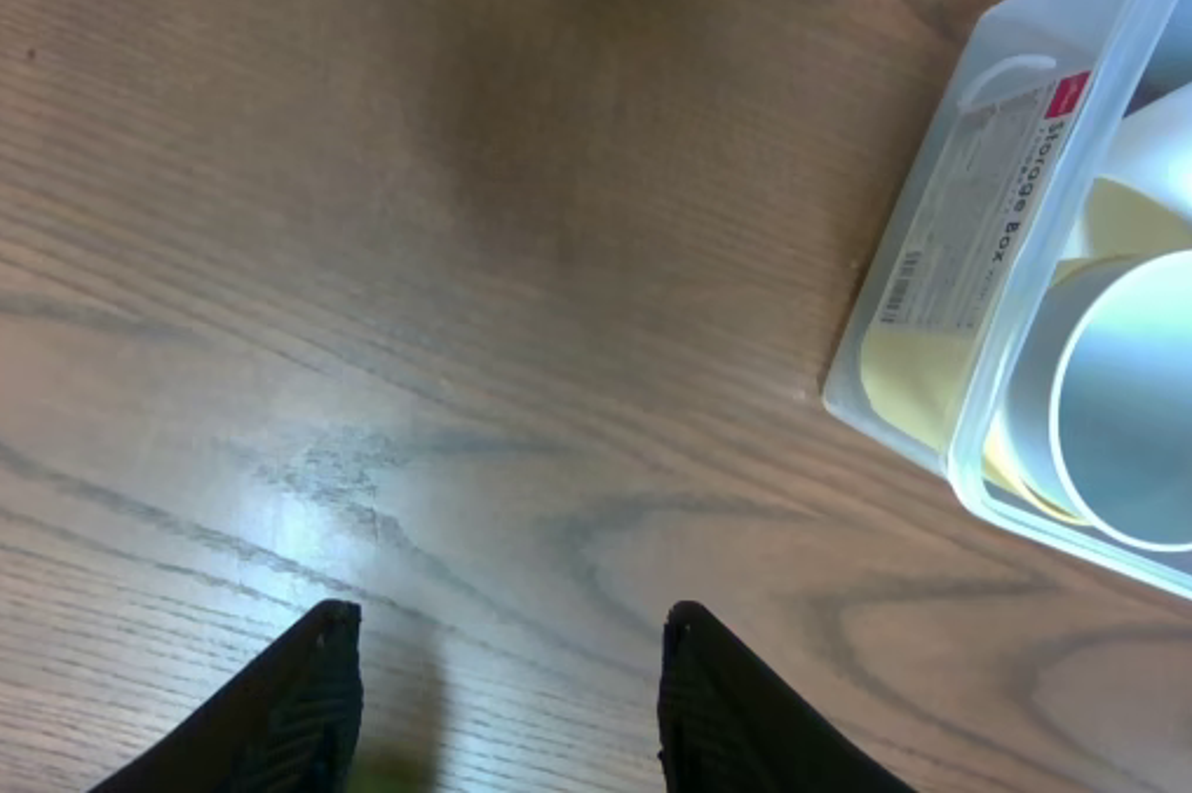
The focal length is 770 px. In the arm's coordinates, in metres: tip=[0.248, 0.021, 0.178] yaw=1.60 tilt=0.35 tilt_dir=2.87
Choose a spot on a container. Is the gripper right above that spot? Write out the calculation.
Container: at (1127, 26)
Where the gripper would land: (438, 404)
Offset right in the picture ≈ 0.171 m
Offset up in the picture ≈ 0.111 m
Picture right, in the arm's axes = (cos(yaw), sin(yaw)) = (cos(1.60), sin(1.60)) = (-0.029, 1.000)
Picture up, in the arm's axes = (-sin(yaw), cos(yaw)) = (-1.000, -0.029)
Move = offset right · picture right + offset up · picture up = 0.171 · (-0.029, 1.000) + 0.111 · (-1.000, -0.029) = (-0.116, 0.168) m
New position = tip + move = (0.248, 0.021) + (-0.116, 0.168) = (0.132, 0.189) m
Distance to move = √((-0.116)² + 0.168²) = 0.204 m
Lined up (within 0.02 m)? 0.204 ≥ 0.02, so no
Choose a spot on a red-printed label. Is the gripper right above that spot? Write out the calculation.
Red-printed label: at (1068, 90)
Where the gripper would land: (438, 404)
Offset right in the picture ≈ 0.168 m
Offset up in the picture ≈ 0.099 m
Picture right, in the arm's axes = (cos(yaw), sin(yaw)) = (cos(1.60), sin(1.60)) = (-0.029, 1.000)
Picture up, in the arm's axes = (-sin(yaw), cos(yaw)) = (-1.000, -0.029)
Move = offset right · picture right + offset up · picture up = 0.168 · (-0.029, 1.000) + 0.099 · (-1.000, -0.029) = (-0.104, 0.165) m
New position = tip + move = (0.248, 0.021) + (-0.104, 0.165) = (0.144, 0.186) m
Distance to move = √((-0.104)² + 0.165²) = 0.195 m
Lined up (within 0.02 m)? 0.195 ≥ 0.02, so no
